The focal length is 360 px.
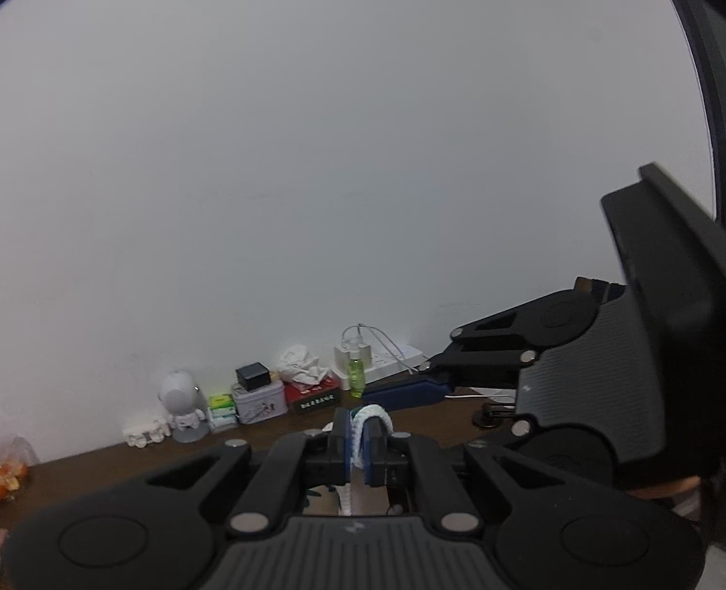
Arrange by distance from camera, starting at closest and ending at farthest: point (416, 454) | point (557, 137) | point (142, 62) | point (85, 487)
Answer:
point (416, 454)
point (85, 487)
point (142, 62)
point (557, 137)

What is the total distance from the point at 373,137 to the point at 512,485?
26.41 inches

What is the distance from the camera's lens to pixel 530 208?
30.90 inches

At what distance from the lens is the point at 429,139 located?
0.677m

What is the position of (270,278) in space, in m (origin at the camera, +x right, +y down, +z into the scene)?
(-0.166, -0.032, 0.634)

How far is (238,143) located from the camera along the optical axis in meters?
0.564

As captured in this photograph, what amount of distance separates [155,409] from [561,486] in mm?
710

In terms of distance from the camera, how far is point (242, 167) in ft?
1.889

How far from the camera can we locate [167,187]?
21.12 inches

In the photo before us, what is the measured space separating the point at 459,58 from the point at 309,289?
0.604m

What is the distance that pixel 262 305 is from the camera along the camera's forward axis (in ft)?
2.092

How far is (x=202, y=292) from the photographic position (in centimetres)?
59.3

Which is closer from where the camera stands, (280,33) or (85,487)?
(85,487)

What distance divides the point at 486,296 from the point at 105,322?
79.9 cm

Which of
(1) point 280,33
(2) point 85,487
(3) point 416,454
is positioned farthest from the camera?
(1) point 280,33

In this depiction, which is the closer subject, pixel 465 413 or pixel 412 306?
pixel 465 413

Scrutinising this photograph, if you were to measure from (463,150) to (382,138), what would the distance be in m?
0.184

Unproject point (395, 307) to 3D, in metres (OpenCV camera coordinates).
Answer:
(0.067, 0.025, 0.731)

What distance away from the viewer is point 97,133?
46.5cm

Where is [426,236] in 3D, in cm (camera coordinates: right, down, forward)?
(12.8, -12.0, 72.3)

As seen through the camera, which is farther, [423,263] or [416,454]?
[423,263]

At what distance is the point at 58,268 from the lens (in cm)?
48.4

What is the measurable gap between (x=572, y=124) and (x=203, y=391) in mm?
1075
